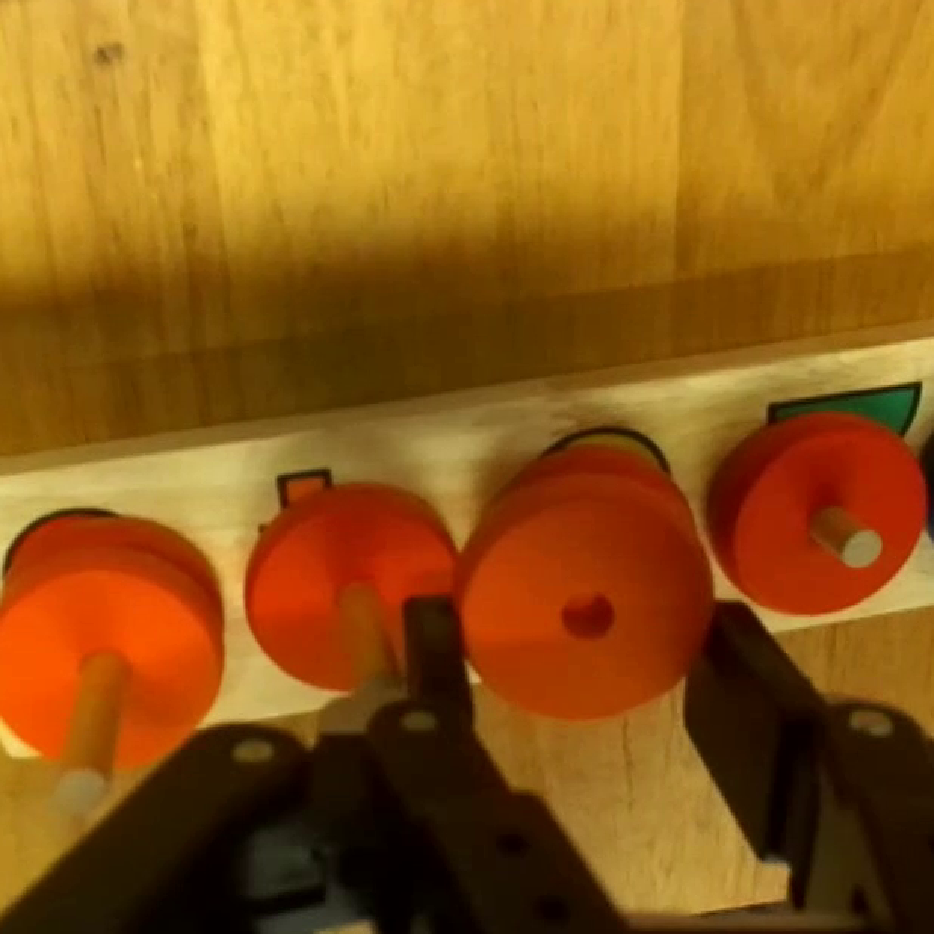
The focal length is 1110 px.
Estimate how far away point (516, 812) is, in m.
0.101
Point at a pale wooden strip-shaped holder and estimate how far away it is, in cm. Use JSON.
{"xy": [692, 416], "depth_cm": 18.2}
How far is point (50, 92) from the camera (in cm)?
16.7
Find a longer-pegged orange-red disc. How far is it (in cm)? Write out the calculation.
Pixel: (331, 573)
Edges: (287, 674), (400, 489)
Apparent size = √((400 - 287)² + (674 - 489)²) = 217 px
True size ≈ 3.6 cm
Distance from the camera = focal length × true size / apparent size = 1110 × 3.6 / 217 = 18.4 cm
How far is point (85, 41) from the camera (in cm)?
16.5
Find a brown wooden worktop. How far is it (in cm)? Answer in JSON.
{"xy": [390, 141], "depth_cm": 17.6}
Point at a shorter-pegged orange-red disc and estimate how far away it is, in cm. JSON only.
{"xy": [783, 497], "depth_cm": 17.8}
